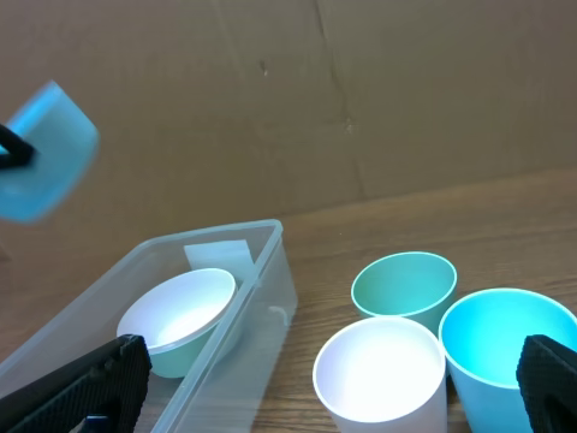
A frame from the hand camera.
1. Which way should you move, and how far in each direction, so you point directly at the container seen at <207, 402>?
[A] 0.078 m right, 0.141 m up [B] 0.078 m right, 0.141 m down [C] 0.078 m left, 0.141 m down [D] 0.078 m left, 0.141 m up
C
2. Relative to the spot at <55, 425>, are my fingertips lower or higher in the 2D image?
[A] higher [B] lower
A
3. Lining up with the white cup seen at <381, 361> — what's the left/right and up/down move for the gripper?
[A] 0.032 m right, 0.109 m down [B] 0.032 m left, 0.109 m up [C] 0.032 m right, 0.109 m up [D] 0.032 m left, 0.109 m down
A
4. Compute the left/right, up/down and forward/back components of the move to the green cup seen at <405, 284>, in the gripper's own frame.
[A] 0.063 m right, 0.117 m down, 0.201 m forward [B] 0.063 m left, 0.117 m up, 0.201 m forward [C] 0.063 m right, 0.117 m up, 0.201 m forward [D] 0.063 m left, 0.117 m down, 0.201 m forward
A
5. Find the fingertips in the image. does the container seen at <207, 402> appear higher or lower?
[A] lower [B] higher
A
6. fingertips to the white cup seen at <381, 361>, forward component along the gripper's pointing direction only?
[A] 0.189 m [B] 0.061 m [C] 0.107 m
C
